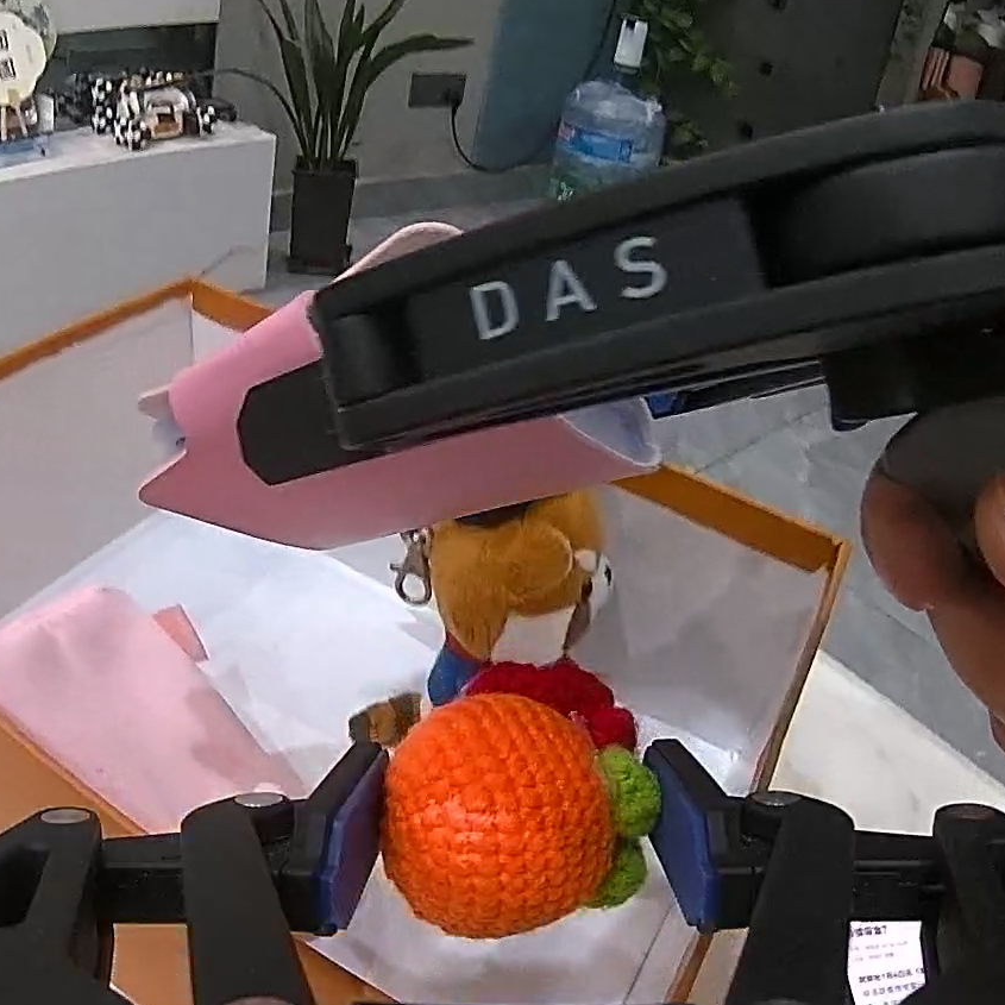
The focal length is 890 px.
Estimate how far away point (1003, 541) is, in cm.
9.5
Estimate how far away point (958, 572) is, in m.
0.115
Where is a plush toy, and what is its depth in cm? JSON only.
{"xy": [521, 576], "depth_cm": 26.4}
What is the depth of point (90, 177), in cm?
118.9
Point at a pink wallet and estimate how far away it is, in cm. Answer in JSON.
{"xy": [105, 689], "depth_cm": 25.6}
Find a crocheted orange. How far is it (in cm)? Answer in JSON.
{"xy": [495, 828], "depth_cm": 12.0}
